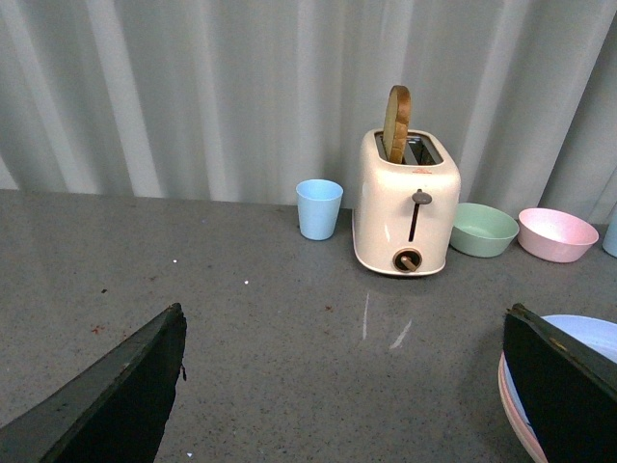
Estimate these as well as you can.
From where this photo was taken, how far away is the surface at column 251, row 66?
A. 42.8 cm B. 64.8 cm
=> B. 64.8 cm
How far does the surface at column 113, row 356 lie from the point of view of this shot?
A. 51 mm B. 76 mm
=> B. 76 mm
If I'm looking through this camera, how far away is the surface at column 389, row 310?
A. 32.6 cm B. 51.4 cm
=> B. 51.4 cm
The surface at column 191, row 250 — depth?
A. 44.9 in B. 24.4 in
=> B. 24.4 in
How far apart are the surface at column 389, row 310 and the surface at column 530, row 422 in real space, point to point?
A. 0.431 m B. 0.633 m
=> A. 0.431 m
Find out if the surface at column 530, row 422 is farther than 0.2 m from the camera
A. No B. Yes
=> A. No
